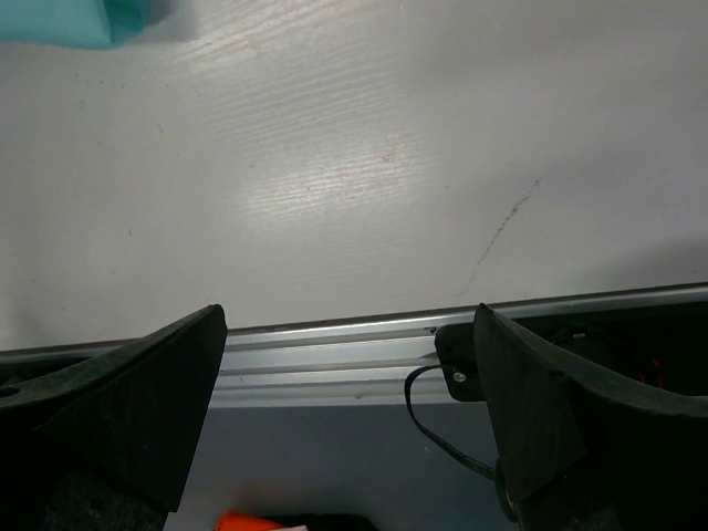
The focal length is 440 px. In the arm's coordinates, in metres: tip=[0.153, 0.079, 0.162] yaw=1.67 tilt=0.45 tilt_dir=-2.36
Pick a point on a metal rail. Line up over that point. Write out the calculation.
Metal rail: at (332, 342)
Spot straight below the gripper: (428, 174)
Error right in the picture ≈ -0.072 m
Error up in the picture ≈ -0.156 m
Picture right, in the arm's axes = (cos(yaw), sin(yaw)) = (cos(1.67), sin(1.67)) = (-0.099, 0.995)
Picture up, in the arm's axes = (-sin(yaw), cos(yaw)) = (-0.995, -0.099)
Move = error right × picture right + error up × picture up = -0.072 × (-0.099, 0.995) + (-0.156) × (-0.995, -0.099) = (0.162, -0.056) m
New position = tip + move = (0.153, 0.079) + (0.162, -0.056) = (0.315, 0.023) m
Distance to move = √(0.162² + (-0.056)²) = 0.171 m
Lined up before the move (within 0.02 m)? 0.171 ≥ 0.02, so no
